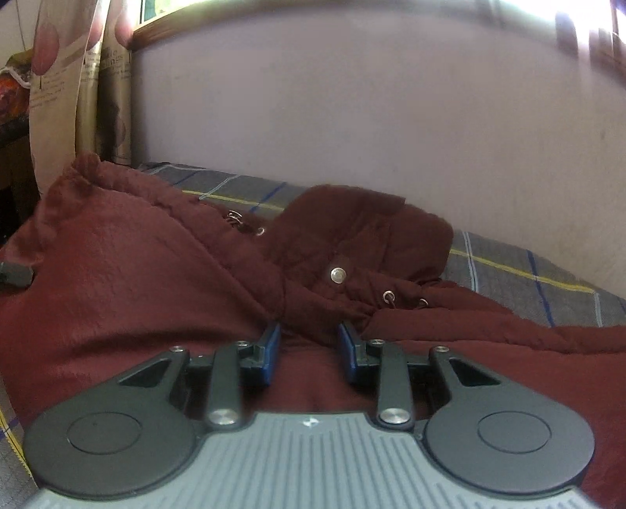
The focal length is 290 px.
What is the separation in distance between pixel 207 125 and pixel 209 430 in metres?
0.621

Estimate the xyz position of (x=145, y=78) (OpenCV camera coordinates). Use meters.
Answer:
(-0.382, -0.468, 0.530)

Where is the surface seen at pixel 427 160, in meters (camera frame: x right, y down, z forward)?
(0.203, -0.163, 0.395)

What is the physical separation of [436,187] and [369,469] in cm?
45.5

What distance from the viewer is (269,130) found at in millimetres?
493

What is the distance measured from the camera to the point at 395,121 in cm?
38.6

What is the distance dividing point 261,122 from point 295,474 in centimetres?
54.6

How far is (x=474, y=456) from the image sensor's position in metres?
0.038

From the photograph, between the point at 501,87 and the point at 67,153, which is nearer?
the point at 501,87

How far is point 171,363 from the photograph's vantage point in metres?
0.077

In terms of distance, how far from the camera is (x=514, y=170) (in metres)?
0.326

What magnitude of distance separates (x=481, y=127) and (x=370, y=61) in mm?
195

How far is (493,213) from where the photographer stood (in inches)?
14.89

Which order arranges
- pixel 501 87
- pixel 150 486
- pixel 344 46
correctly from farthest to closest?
pixel 344 46
pixel 501 87
pixel 150 486

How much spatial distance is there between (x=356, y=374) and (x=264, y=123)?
1.655 ft

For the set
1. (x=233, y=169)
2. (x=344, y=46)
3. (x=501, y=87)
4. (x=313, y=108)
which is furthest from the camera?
(x=233, y=169)

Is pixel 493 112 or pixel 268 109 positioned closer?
pixel 493 112

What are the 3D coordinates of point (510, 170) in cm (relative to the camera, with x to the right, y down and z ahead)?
(32.4, -14.3, 32.9)

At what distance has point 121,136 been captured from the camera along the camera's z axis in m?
0.556

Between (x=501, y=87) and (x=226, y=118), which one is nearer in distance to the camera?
(x=501, y=87)

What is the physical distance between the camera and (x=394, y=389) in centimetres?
6.6

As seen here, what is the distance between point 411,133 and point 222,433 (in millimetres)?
451

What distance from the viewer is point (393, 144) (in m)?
0.409
